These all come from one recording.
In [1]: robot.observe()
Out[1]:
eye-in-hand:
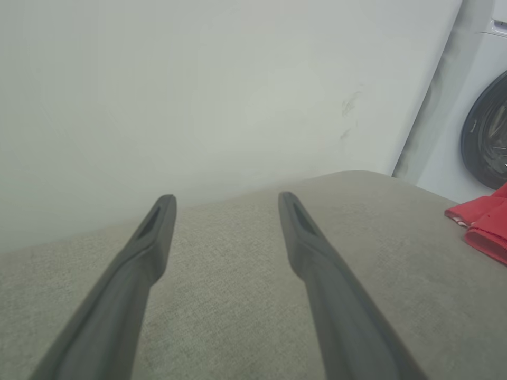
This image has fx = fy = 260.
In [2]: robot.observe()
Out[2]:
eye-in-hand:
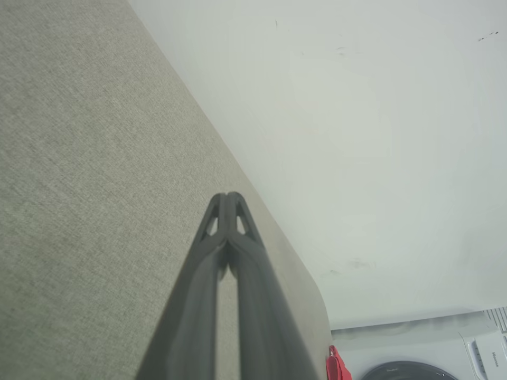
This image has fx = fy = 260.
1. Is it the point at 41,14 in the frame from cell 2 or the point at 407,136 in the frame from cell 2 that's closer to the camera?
The point at 41,14 in the frame from cell 2.
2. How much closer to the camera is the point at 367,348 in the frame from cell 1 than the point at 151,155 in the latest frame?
0.20 meters.
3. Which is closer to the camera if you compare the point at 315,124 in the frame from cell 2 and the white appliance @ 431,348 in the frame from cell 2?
The point at 315,124 in the frame from cell 2.
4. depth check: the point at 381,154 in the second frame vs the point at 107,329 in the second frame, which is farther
The point at 381,154 in the second frame.
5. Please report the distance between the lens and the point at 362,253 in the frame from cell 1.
About 0.28 meters.
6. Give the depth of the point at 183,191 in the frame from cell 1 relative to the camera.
About 0.48 meters.
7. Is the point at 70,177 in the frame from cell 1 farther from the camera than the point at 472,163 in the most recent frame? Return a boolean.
False
